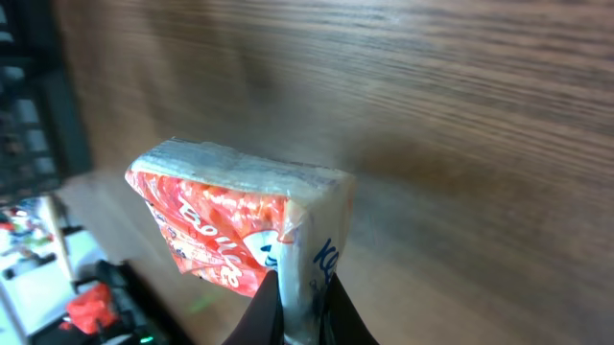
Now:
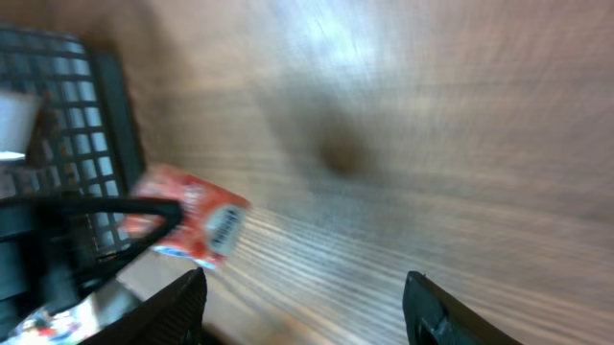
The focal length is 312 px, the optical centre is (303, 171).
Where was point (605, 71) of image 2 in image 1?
out of view
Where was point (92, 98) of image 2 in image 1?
out of view
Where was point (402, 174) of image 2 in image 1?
[377, 205]
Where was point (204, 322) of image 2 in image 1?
[140, 273]
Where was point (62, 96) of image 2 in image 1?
out of view
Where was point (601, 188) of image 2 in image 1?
out of view
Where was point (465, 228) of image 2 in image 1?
[450, 306]
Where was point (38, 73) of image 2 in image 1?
out of view
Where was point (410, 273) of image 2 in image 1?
on the gripper
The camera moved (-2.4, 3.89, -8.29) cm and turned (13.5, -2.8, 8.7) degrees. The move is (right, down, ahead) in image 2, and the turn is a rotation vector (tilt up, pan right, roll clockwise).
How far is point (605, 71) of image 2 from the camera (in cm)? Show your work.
Same point in image 1: out of view, so can't triangulate
Depth by eye ≈ 13.9 cm
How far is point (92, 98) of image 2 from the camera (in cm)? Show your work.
Same point in image 1: out of view, so can't triangulate
Depth by eye ≈ 44.1 cm
